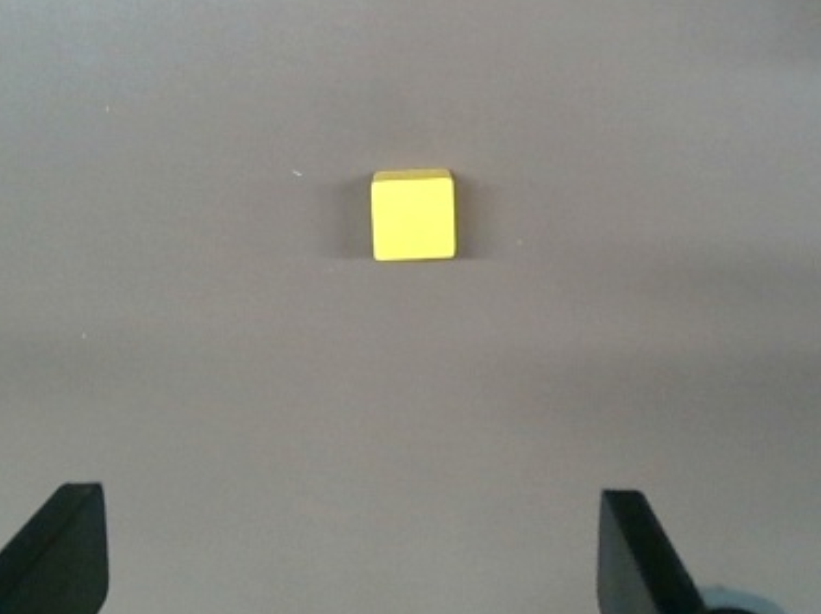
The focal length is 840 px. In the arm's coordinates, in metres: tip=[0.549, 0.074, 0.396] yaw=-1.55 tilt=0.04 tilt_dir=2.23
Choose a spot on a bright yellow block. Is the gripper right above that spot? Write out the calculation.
Bright yellow block: at (413, 200)
Spot straight below the gripper: (411, 222)
Gap right in the picture ≈ 0.001 m
Gap up in the picture ≈ 0.013 m
Picture right, in the arm's axes = (cos(yaw), sin(yaw)) = (cos(-1.55), sin(-1.55)) = (0.021, -1.000)
Picture up, in the arm's axes = (-sin(yaw), cos(yaw)) = (1.000, 0.021)
Move = gap right × picture right + gap up × picture up = 0.001 × (0.021, -1.000) + 0.013 × (1.000, 0.021) = (0.013, -0.001) m
Target = tip + move = (0.549, 0.074) + (0.013, -0.001) = (0.562, 0.073) m
Distance to move = √(0.013² + (-0.001)²) = 0.013 m
Lined up (within 0.02 m)? 0.013 < 0.02, so yes
